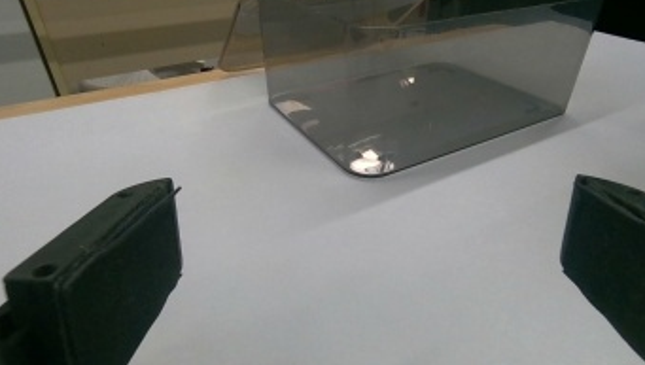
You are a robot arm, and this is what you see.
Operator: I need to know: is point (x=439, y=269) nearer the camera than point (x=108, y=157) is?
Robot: yes
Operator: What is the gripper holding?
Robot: Nothing, it's open and empty.
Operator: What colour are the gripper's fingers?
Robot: The gripper's fingers are black or very dark.
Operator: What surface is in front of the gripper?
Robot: It is a flat, plain white tabletop.
